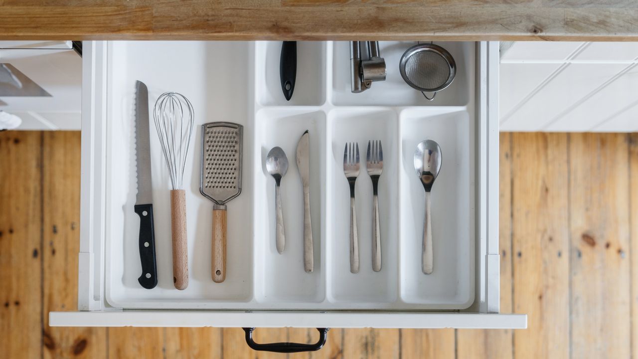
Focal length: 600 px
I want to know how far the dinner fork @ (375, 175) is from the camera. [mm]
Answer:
Estimated at 865 mm.
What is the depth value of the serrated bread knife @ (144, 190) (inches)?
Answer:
The serrated bread knife @ (144, 190) sits about 33.5 in away.
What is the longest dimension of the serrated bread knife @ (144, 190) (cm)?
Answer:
About 29.2 cm, I think.
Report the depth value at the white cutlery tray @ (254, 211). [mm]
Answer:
I'd estimate 845 mm.
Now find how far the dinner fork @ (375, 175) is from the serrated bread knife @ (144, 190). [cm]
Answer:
32.8 cm or so.
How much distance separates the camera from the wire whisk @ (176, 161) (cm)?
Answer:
Maybe 86.6 cm.
